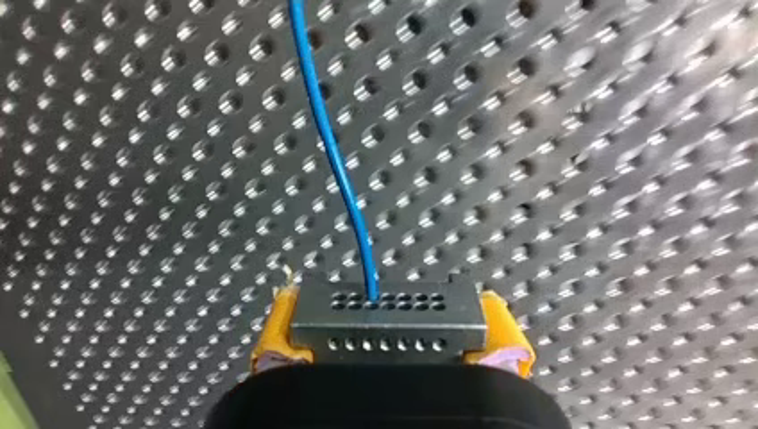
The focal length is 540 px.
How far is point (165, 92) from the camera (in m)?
0.23
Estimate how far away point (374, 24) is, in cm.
20.3
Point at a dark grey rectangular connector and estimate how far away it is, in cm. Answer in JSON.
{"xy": [422, 326], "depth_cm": 11.0}
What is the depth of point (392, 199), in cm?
24.0
